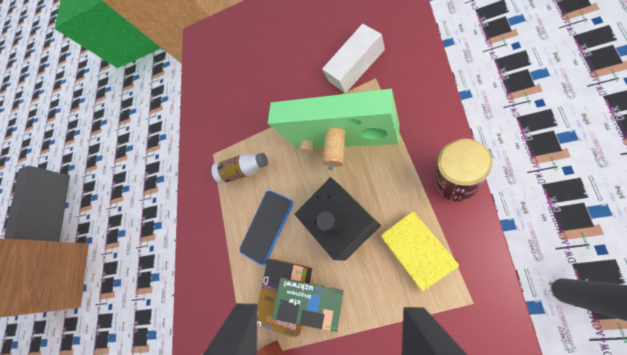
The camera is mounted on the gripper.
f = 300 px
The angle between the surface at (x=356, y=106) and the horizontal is 0 degrees.
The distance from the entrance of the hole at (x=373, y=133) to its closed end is 17 millimeters.
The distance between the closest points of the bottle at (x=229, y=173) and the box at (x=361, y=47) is 210 millimeters.
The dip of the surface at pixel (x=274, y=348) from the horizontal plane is 90 degrees.
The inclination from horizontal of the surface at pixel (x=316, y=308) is 23 degrees.
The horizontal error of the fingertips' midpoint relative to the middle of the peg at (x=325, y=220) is 126 millimeters.
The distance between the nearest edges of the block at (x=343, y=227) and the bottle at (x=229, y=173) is 148 millimeters.
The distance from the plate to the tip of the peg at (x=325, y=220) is 59 millimeters.
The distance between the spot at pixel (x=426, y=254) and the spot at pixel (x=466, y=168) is 154 millimeters.
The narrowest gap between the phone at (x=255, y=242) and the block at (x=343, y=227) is 48 millimeters.
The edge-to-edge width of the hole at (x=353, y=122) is 24 millimeters.
